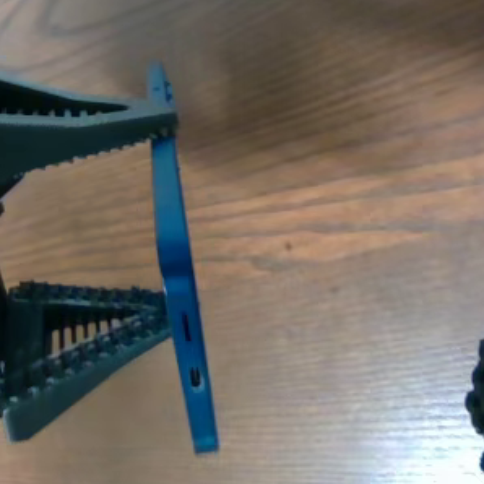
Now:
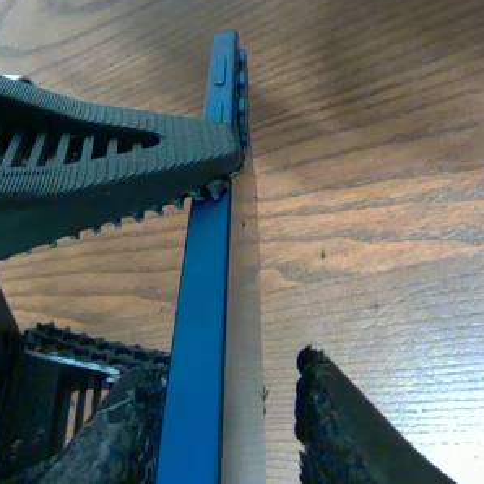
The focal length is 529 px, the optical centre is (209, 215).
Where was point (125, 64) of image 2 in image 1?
[112, 81]
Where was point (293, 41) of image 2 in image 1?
[261, 60]
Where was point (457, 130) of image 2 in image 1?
[399, 135]
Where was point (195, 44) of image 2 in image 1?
[175, 63]
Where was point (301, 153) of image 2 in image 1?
[268, 158]
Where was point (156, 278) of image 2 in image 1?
[140, 274]
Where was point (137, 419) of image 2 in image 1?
on the gripper
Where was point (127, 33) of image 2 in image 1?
[113, 53]
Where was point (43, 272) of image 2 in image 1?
[33, 273]
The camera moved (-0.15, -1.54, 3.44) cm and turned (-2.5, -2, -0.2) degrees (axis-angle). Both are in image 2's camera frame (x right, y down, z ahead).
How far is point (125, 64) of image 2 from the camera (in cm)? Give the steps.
In image 1: (112, 81)
Lens distortion: small
Corrected for the turn = (112, 81) rotated by (2.5, 2, 0.2) degrees = (130, 57)
Disparity in y = 57 − 64 = -7 px, too small to triangulate
Estimated depth ≈ 36.1 cm
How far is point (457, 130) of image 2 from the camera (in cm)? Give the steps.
In image 1: (399, 135)
Lens distortion: small
Corrected for the turn = (399, 135) rotated by (2.5, 2, 0.2) degrees = (422, 111)
Disparity in x = 422 − 457 = -35 px
Pixels from centre = 422 − 209 = 213 px
Depth = (focal length × move right − pixels from centre × move ahead) / disparity = (529 × (-0.15) − 213 × 3.44) / (-35) = (-79.35 − 732.72) / (-35) = -812.07 / (-35) = 23.2 cm
